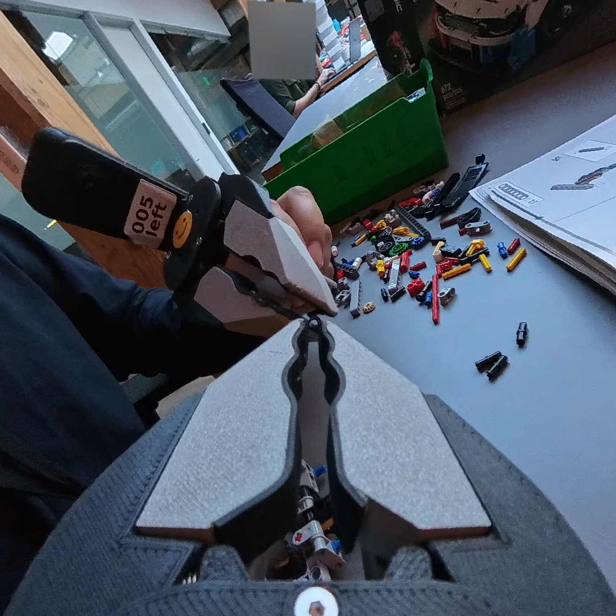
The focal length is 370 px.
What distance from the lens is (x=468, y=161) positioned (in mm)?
494

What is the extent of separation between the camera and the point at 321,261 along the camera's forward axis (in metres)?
0.248

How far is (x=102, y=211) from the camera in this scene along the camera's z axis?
0.752ft

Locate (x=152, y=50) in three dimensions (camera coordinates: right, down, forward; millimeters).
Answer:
(-1756, -2864, 4715)

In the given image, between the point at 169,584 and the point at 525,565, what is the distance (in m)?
0.056

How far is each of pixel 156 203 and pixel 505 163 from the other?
374mm

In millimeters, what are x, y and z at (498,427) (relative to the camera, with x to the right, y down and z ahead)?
(104, 66, 189)

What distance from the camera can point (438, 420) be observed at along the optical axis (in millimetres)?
84

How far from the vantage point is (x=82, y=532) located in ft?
0.194

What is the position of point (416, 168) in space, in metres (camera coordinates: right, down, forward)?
(0.149, -0.181, 0.522)

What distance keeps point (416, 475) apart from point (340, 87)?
180.9cm

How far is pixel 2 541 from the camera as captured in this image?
8.41 inches

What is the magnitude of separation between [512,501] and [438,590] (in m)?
0.027

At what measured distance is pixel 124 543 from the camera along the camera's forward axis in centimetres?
5.7

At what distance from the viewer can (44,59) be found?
12.045 ft

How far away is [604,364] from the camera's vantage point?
0.608 feet
